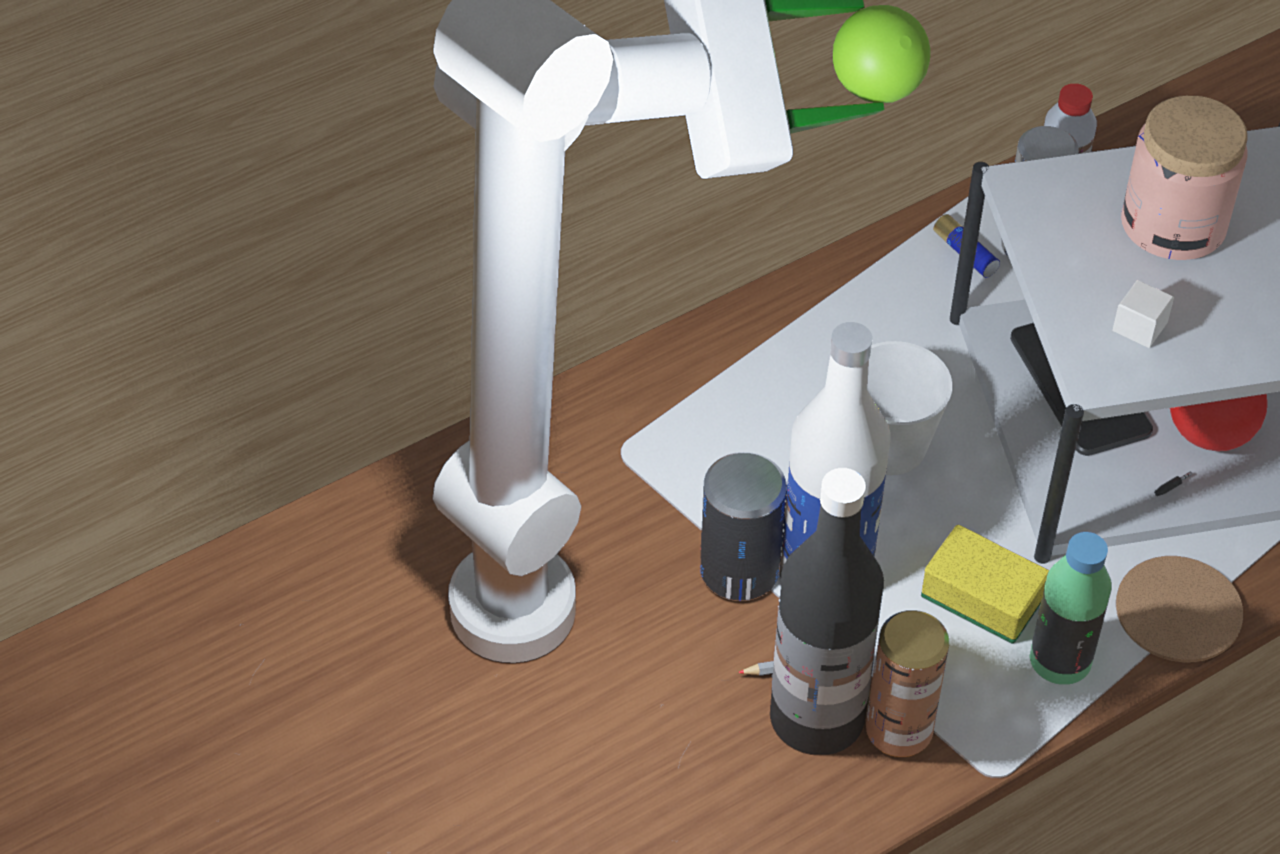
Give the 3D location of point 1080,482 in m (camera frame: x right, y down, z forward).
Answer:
(0.372, 0.047, 2.137)

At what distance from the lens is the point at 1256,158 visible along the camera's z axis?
2126mm

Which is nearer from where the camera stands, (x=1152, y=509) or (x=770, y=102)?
(x=770, y=102)

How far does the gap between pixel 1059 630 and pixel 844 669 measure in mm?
192

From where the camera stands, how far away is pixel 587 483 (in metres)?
2.155

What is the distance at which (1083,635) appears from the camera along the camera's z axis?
1974 millimetres

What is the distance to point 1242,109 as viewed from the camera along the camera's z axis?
2443 mm

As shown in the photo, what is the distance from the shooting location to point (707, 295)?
10.812ft

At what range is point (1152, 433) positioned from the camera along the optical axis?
2.171 meters

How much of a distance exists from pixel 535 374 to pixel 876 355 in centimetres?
43.2

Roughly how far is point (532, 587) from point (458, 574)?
80mm

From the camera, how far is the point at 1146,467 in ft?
7.046

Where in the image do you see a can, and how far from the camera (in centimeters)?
(742, 525), 199.0 centimeters

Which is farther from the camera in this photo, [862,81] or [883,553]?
[883,553]

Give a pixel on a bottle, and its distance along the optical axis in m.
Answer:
(827, 627), 1.850 m

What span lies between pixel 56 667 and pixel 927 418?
73.6 cm

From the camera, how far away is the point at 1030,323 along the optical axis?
223.7 cm

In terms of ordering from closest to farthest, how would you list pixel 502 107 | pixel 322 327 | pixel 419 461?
pixel 502 107, pixel 419 461, pixel 322 327

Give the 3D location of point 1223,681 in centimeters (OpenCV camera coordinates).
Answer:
(67.5, 29.4, 292.9)
